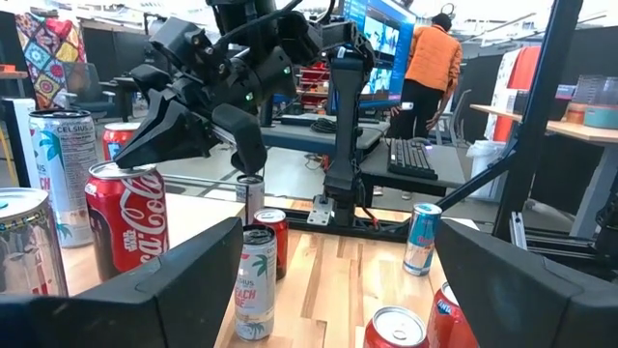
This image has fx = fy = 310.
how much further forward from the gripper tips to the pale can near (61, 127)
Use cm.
Estimated 22.8 centimetres.
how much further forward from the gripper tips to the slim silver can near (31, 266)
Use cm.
Estimated 5.1 centimetres.
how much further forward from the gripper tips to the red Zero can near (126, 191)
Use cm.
Estimated 13.7 centimetres.
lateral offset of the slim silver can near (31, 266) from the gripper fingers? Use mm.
Something like 169 millimetres to the left.
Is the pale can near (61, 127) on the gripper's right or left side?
left
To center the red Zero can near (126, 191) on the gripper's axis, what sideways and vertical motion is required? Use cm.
The alignment correction needed for the red Zero can near (126, 191) in the gripper's frame is 16.2 centimetres to the left and 4.3 centimetres down.
